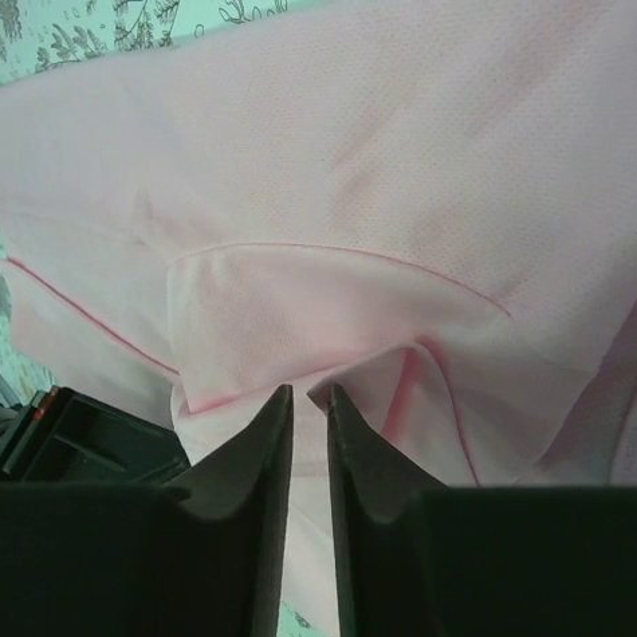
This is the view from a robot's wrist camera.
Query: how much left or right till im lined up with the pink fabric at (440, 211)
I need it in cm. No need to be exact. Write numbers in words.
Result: three centimetres right
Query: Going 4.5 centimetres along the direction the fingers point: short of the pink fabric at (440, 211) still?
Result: nope
